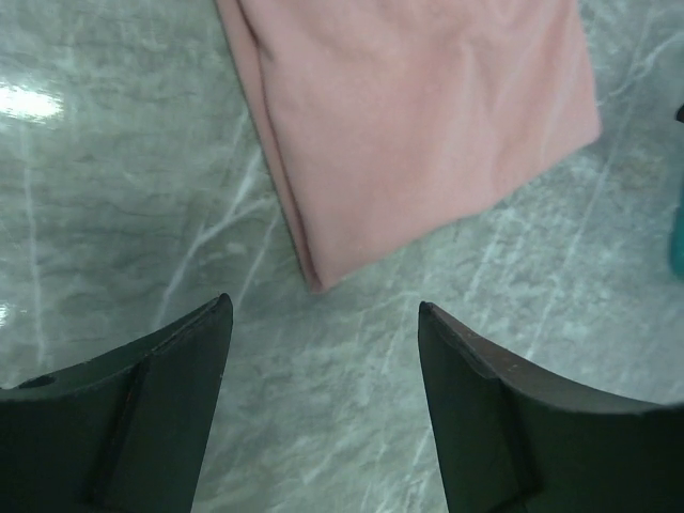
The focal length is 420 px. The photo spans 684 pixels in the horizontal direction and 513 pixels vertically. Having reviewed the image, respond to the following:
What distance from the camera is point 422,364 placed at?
5.43 inches

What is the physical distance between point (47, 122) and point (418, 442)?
0.269 metres

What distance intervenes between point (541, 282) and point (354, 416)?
19.6cm

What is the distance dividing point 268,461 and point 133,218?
13.8 centimetres

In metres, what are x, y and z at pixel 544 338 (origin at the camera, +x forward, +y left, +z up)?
(0.356, -0.175, -0.068)

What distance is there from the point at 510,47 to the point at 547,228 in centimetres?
15.5

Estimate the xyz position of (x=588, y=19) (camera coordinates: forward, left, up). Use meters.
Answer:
(0.317, -0.190, 0.183)

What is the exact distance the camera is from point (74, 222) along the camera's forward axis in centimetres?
14.9

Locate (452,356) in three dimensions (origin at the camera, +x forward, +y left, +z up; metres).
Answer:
(0.101, -0.027, -0.024)

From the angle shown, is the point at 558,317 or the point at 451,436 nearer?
the point at 451,436

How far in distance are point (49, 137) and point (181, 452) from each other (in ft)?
0.373

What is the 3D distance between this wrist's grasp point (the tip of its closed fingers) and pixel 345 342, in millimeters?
87

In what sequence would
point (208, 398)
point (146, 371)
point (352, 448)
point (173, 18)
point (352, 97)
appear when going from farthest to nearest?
point (352, 448) → point (352, 97) → point (173, 18) → point (208, 398) → point (146, 371)

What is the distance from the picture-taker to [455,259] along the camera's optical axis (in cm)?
27.2

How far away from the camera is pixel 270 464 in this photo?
21.5 cm

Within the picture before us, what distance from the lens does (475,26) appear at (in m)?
0.212

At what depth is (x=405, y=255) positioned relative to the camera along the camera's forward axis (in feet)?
0.806

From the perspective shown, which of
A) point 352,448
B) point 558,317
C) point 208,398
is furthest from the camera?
point 558,317

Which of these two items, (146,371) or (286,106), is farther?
(286,106)

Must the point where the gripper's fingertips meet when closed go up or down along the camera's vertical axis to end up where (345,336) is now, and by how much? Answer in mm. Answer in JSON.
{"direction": "down", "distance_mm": 24}

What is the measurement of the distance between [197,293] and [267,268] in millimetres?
34

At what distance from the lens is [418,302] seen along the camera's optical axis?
10.18 inches

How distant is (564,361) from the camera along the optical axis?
0.386 m

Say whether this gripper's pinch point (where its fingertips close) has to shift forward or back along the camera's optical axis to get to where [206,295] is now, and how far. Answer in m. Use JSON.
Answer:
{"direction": "forward", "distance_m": 0.032}

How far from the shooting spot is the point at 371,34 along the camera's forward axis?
0.638ft

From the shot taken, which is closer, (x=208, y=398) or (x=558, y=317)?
(x=208, y=398)

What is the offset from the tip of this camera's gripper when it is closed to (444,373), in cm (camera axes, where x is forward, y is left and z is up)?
(-4.0, -3.3, -1.2)
